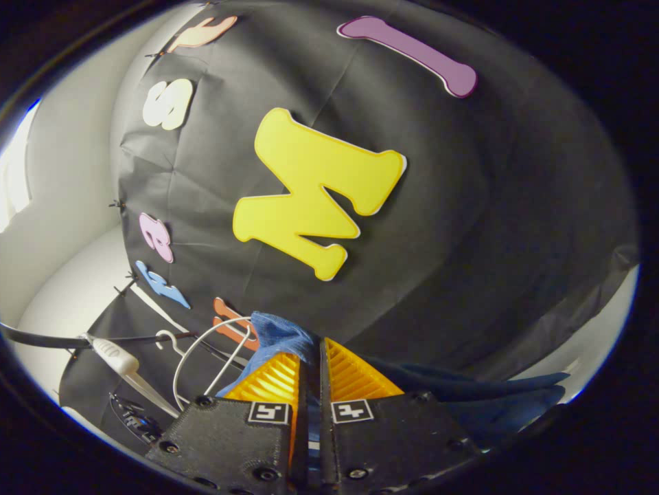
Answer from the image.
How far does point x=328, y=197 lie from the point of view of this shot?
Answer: roughly 422 mm
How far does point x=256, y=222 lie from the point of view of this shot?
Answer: roughly 484 mm
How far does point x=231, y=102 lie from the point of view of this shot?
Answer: roughly 354 mm
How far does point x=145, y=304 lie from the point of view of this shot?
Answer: roughly 819 mm
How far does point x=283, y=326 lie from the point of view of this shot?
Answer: roughly 138 mm
